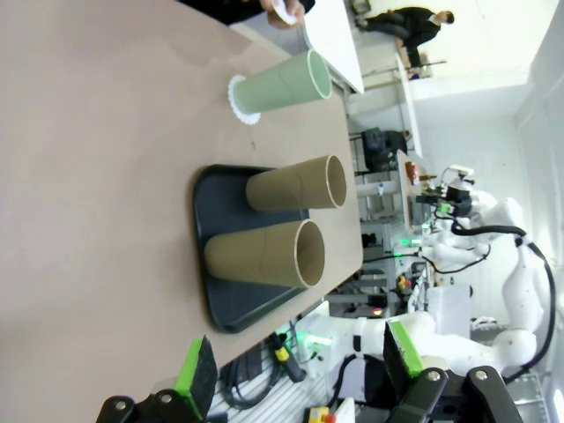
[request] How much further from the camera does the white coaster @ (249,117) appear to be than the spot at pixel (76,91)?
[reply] Roughly 28.9 cm.
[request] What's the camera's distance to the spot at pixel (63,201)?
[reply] It's roughly 28.0 cm from the lens.
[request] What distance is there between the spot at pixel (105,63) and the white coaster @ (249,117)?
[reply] I get 30.1 cm.
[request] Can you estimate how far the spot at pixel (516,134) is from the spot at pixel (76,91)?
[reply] Around 503.8 cm, point to point.
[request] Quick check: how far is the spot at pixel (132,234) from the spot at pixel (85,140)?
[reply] I get 12.5 cm.
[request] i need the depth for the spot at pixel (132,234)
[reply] I'd say 35.5 cm.
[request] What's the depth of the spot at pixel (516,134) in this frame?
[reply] 365.1 cm or so.
